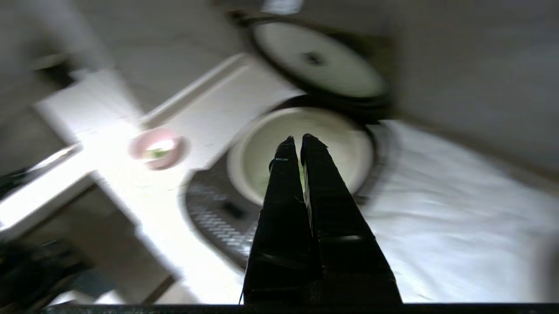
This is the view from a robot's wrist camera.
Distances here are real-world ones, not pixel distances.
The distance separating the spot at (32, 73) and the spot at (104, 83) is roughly 19 in.
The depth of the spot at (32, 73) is 41 in.
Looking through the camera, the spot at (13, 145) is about 40 in away.
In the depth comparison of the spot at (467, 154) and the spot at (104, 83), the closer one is the spot at (467, 154).
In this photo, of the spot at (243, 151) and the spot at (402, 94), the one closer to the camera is the spot at (243, 151).
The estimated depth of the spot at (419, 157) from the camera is 24 in.
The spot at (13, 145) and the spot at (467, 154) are 56 in apart.
